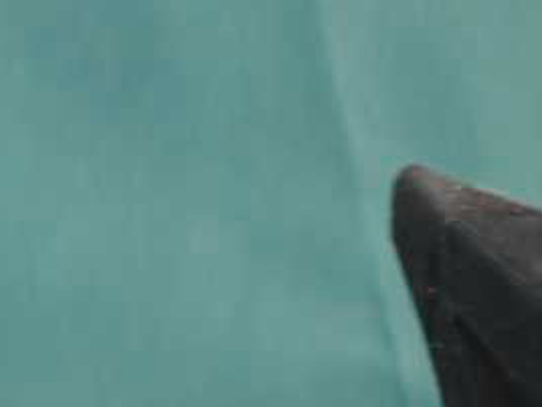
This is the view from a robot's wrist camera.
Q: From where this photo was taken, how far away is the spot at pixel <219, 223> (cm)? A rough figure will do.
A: 26 centimetres
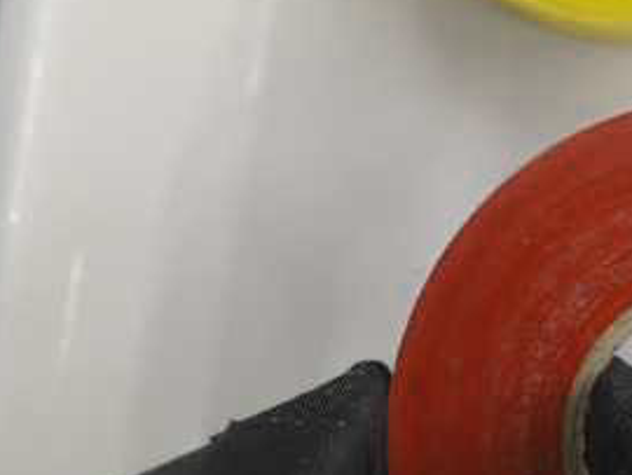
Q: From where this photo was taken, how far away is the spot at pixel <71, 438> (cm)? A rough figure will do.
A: 22 centimetres
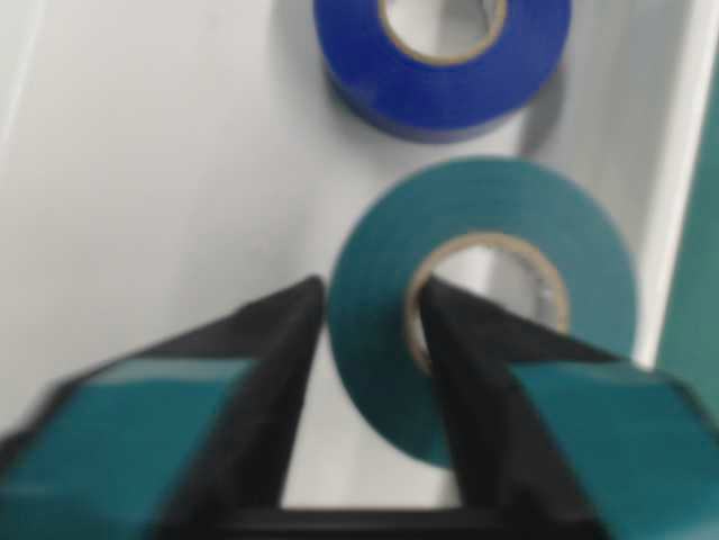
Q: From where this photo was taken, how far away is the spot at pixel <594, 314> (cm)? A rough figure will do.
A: 14 centimetres
